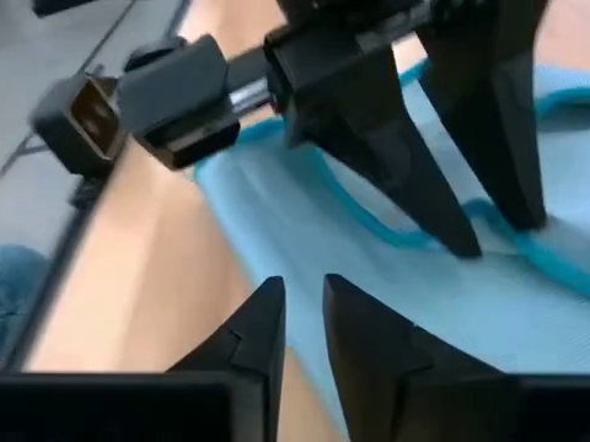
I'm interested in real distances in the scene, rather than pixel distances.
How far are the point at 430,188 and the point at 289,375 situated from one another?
0.258 ft

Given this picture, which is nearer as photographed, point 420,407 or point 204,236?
point 420,407

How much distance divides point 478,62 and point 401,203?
0.163 ft

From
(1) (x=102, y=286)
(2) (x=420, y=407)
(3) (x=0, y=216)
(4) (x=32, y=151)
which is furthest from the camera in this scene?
(4) (x=32, y=151)

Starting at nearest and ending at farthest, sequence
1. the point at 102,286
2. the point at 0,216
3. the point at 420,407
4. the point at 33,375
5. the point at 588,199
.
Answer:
1. the point at 33,375
2. the point at 420,407
3. the point at 588,199
4. the point at 102,286
5. the point at 0,216

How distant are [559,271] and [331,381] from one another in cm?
8.4

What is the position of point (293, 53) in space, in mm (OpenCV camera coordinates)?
(-1, -48, 114)

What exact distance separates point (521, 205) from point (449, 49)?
2.29 inches

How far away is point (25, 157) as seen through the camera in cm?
189.4

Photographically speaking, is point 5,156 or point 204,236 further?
point 5,156

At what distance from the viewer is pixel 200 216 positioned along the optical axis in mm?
204

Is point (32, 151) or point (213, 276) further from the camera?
point (32, 151)

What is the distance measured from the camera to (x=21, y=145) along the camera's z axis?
1975mm

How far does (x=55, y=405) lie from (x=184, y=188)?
7.76 inches

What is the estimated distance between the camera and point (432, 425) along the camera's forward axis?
53mm

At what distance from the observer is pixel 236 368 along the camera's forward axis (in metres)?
0.058

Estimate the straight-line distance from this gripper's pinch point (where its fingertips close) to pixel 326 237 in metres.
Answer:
0.058

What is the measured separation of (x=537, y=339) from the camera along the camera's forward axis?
5.07 inches

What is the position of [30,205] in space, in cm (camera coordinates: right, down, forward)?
(-113.5, -6.6, 161.1)

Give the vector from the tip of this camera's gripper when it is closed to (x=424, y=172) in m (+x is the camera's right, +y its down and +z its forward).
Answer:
(0.037, -0.034, 0.015)

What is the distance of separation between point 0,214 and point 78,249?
71.81 inches

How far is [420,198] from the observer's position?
126mm

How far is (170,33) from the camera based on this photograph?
0.401 metres

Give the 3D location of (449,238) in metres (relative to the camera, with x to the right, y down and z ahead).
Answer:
(0.048, 0.006, 0.129)

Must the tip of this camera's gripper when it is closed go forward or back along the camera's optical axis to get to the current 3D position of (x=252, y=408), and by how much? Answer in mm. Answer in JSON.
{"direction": "back", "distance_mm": 61}

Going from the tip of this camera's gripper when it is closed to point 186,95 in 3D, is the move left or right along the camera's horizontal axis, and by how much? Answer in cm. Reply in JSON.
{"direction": "left", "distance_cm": 3.1}

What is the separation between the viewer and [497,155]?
13.6 centimetres
